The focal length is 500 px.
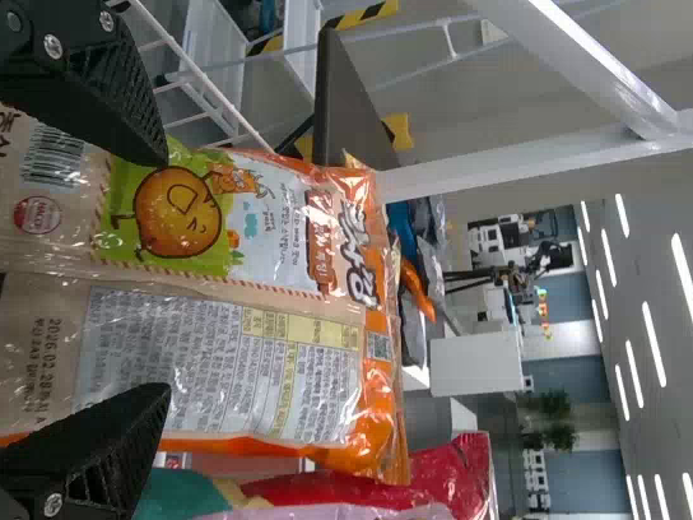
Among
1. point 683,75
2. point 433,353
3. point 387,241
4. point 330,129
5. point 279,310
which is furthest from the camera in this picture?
point 433,353

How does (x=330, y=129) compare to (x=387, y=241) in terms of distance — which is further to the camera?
(x=330, y=129)

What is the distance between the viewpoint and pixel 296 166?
25.2 cm

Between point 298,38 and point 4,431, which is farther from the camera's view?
point 298,38

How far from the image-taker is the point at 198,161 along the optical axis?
0.680ft

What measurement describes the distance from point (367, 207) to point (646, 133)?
0.494 feet

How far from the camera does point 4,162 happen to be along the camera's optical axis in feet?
0.585

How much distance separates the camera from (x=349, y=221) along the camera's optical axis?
0.854 feet

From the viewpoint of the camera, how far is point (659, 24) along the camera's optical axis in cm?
161.7

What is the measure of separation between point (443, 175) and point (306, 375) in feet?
0.488

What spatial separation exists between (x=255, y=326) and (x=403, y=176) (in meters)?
0.146

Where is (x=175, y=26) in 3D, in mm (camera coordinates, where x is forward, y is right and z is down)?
(2040, -685, -939)

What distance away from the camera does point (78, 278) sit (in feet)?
0.571

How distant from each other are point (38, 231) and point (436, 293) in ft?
4.769

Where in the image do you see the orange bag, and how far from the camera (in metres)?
(241, 312), 0.200 metres

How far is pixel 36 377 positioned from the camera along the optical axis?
16.5 cm

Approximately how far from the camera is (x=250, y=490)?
0.710 feet

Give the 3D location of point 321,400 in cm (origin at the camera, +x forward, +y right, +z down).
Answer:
(21.3, -1.0, 6.0)
